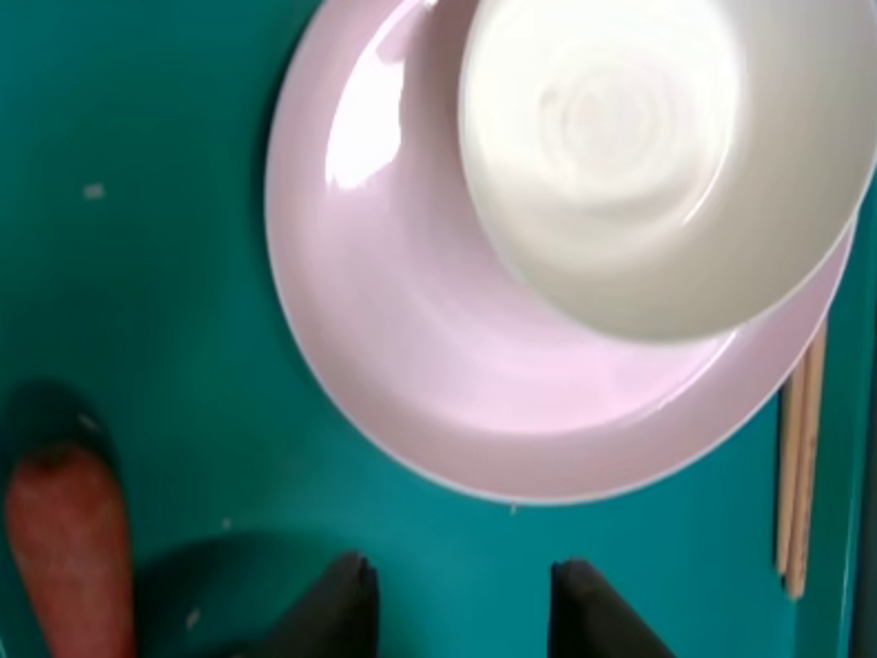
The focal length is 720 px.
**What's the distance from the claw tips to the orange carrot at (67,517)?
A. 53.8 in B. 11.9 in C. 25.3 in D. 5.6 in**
D

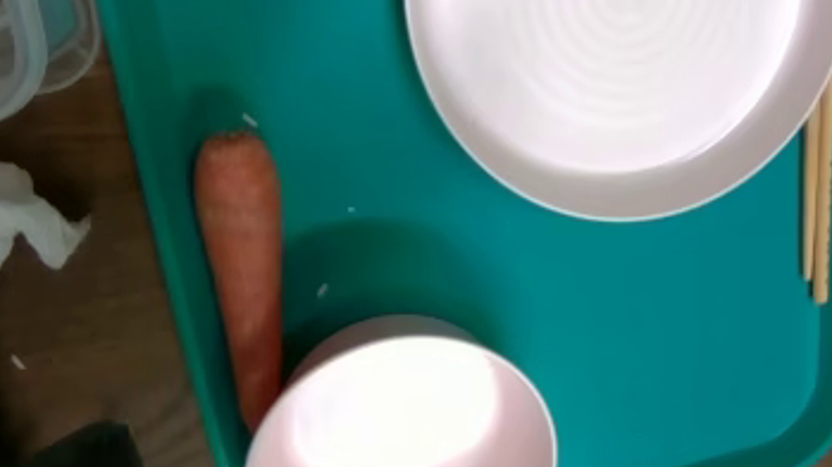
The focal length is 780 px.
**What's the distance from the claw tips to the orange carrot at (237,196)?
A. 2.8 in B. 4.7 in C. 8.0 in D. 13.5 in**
C

